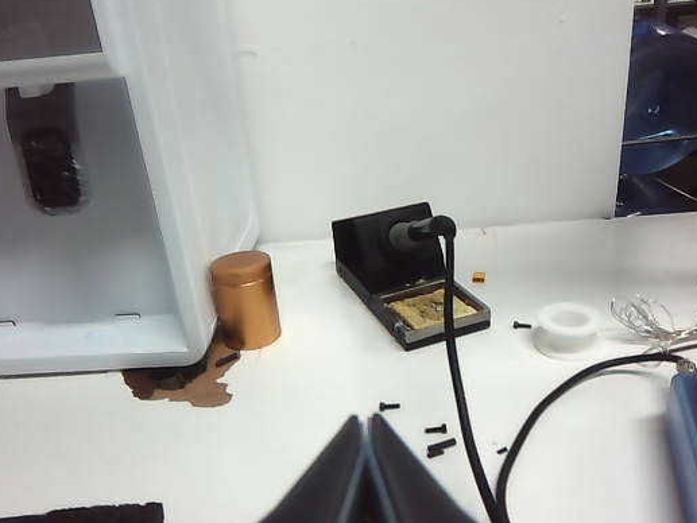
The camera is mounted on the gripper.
Question: By how much does the camera's distance to pixel column 332, row 348 exceed its distance to pixel column 562, row 503 (meters)?
Answer: 0.146 m

Question: What distance separates pixel column 531, row 516 from the camera (meters)?
Answer: 0.311 m

Question: Roughly how far is pixel column 545, row 286 from pixel column 332, row 348 in the actual scene (meters)?
Answer: 0.199 m

Question: 1.1 m: is pixel column 668, row 245 farther than that from the camera? Return a boolean.
Answer: False

